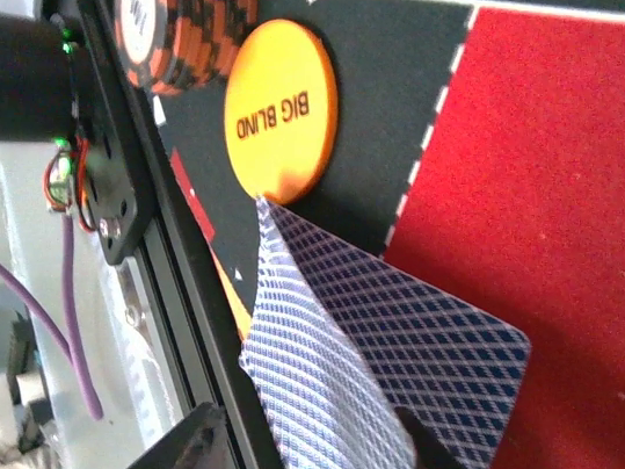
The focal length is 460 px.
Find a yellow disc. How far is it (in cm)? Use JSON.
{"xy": [282, 91], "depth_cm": 12.0}
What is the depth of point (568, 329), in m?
0.08
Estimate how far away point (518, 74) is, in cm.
7.6
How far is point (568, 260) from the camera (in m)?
0.07
